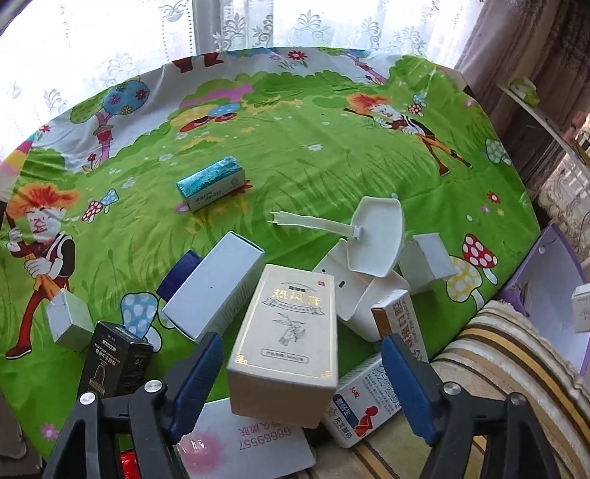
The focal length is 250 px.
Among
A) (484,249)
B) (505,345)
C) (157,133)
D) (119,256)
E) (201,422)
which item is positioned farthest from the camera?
(157,133)

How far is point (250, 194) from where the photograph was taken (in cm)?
27.7

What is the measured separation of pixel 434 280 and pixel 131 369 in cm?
25.6

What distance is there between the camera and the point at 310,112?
39.4 centimetres

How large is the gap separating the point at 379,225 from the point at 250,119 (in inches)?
11.15

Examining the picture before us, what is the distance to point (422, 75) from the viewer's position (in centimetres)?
43.4

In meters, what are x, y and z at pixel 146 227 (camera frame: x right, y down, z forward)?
(-0.164, -0.017, 0.247)

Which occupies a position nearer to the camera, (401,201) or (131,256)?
(131,256)

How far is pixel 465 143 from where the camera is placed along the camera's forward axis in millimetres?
383

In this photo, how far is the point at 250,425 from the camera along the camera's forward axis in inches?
5.04

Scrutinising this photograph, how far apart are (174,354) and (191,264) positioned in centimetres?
7.7

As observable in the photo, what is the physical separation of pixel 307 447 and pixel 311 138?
1.174ft

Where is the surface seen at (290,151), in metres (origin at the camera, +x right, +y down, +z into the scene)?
(-0.006, -0.118, 0.325)

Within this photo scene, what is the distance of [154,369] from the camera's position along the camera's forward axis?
0.17m

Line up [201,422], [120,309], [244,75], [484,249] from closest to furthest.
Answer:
[201,422]
[120,309]
[484,249]
[244,75]

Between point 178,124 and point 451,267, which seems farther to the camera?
point 178,124

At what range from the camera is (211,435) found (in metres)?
0.12

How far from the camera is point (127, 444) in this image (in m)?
0.13

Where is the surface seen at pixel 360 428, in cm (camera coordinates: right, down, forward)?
(4.2, 12.2, 12.7)

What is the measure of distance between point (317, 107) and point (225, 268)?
35.4 centimetres

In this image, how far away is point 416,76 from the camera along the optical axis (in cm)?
44.6

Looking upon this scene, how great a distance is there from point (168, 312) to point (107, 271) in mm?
128

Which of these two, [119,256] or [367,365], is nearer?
[367,365]
